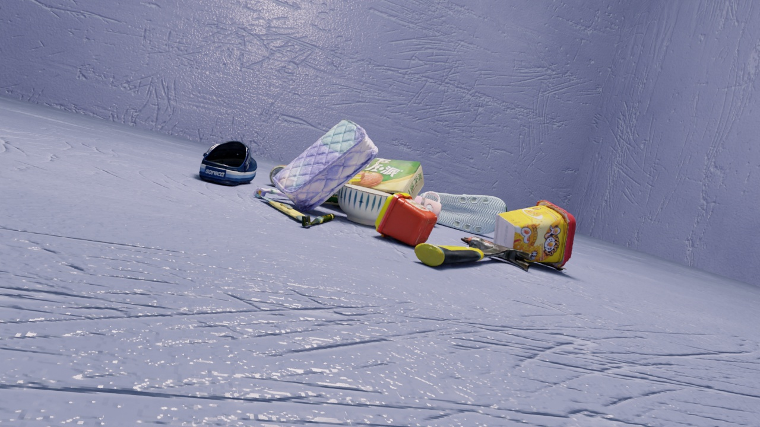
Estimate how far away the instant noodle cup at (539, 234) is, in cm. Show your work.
Edge pixels: (496, 216), (572, 252)
Actual span ~ 16.3 cm
Span in pixels = sqrt((572 - 496)**2 + (252 - 216)**2) = 84 px
Focal length ~ 540 px
Distance from the camera = focal length * actual span / span in pixels = 540 * 16.3 / 84 = 104.8 cm
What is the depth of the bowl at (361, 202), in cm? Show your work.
Edge pixels: (337, 192), (383, 204)
Actual span ~ 9.2 cm
Span in pixels = sqrt((383 - 337)**2 + (204 - 192)**2) = 48 px
Distance from the camera = focal length * actual span / span in pixels = 540 * 9.2 / 48 = 103.5 cm
